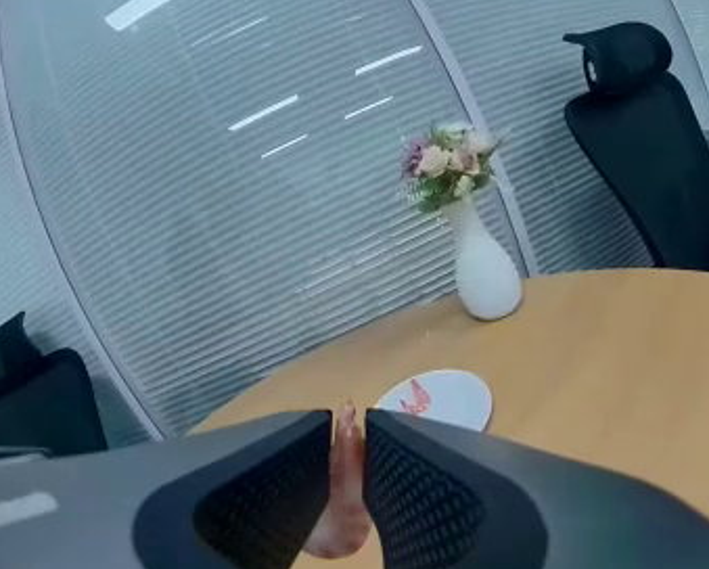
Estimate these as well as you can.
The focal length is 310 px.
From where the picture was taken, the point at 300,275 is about 72cm away.
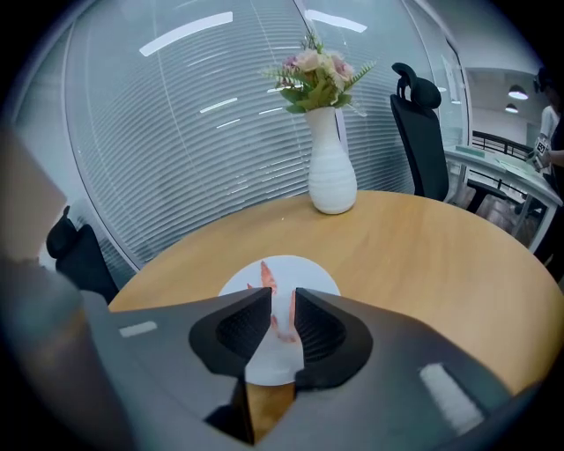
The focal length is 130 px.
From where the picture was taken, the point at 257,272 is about 18cm away.
